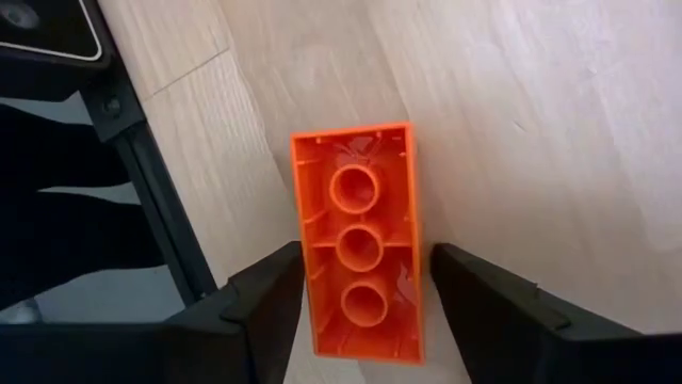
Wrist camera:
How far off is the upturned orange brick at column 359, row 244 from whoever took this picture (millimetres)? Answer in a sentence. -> Along the camera's viewing axis, the upturned orange brick at column 359, row 244 is 98 mm out.
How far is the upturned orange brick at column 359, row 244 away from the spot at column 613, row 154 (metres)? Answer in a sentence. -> distance from the upturned orange brick at column 359, row 244 to the spot at column 613, row 154 is roughly 0.068 m
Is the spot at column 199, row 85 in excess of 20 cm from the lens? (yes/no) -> no
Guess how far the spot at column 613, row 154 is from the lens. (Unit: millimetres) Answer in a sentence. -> The spot at column 613, row 154 lies at roughly 83 mm from the camera.
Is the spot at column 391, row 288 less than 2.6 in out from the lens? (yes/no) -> no
